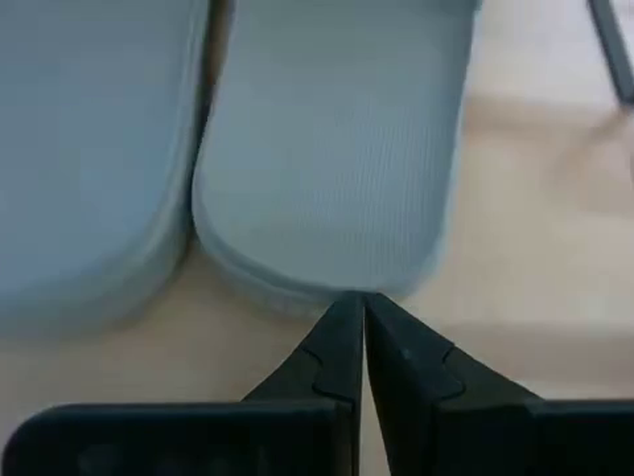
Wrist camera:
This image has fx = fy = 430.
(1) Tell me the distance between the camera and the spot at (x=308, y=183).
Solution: 135 mm
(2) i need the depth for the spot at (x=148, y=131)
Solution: 136 mm
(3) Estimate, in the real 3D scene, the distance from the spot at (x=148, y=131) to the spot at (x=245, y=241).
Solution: 48 mm
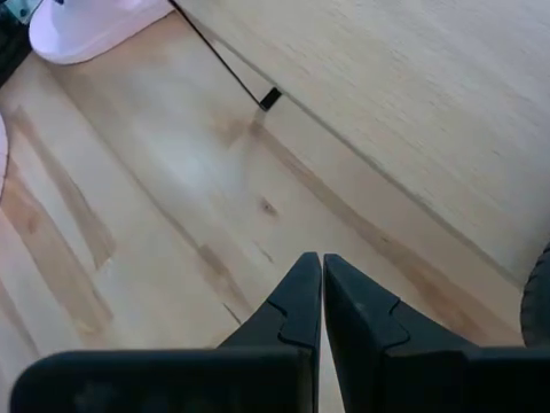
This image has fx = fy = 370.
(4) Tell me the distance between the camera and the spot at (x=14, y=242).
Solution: 412 mm
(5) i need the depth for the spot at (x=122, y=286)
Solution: 355 mm
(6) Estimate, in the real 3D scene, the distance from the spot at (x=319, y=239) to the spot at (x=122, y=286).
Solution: 192 mm
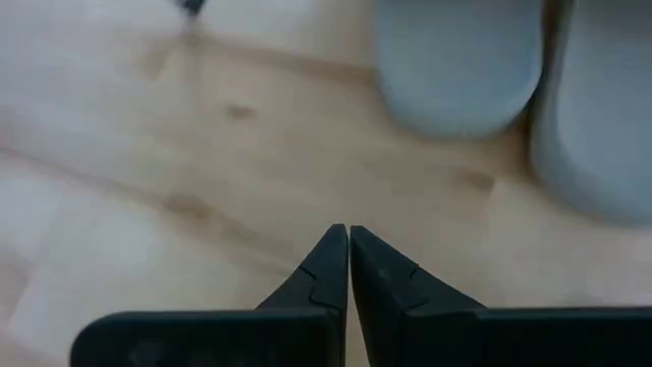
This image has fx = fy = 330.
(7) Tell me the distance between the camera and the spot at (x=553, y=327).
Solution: 35 mm
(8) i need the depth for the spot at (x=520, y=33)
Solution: 175 mm
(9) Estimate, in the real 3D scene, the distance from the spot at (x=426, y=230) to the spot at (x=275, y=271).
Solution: 84 mm
